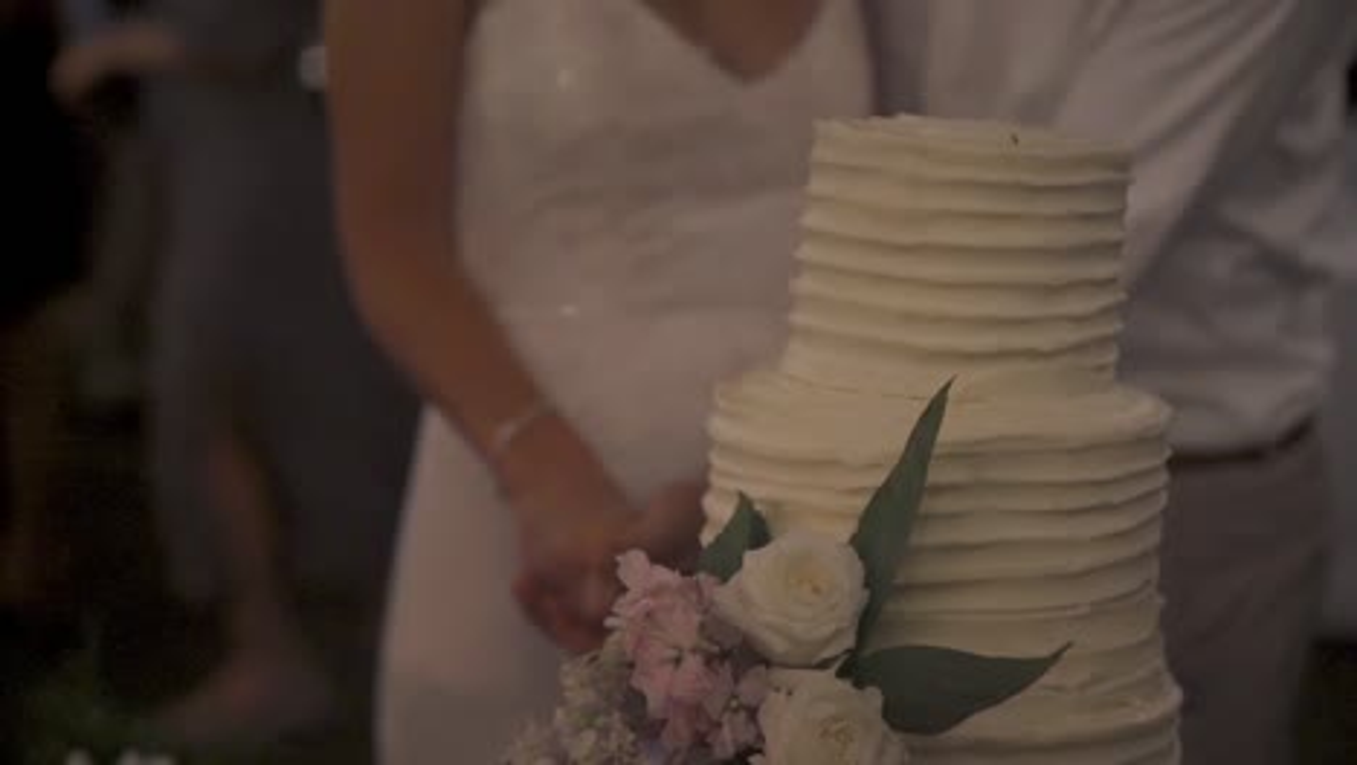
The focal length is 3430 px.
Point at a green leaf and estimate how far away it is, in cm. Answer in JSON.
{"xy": [897, 514], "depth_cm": 158.5}
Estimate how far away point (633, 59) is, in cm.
205.7
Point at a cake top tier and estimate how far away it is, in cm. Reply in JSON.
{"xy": [958, 253], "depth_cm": 162.4}
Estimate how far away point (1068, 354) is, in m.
1.651
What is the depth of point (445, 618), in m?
2.191
